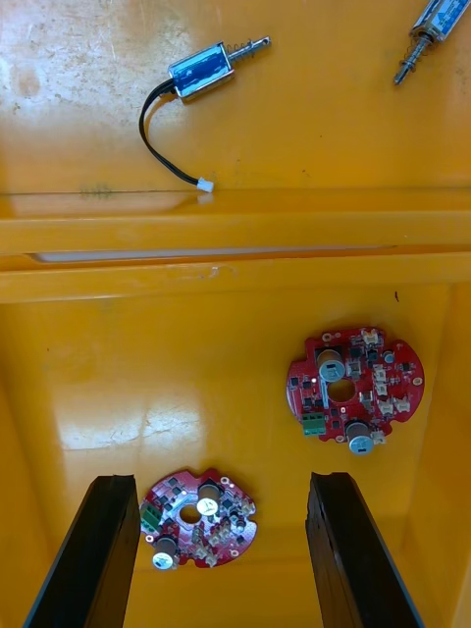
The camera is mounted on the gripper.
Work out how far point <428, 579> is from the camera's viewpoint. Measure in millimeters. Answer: 296mm
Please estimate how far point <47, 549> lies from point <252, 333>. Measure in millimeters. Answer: 250mm
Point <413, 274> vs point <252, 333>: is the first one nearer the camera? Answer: yes
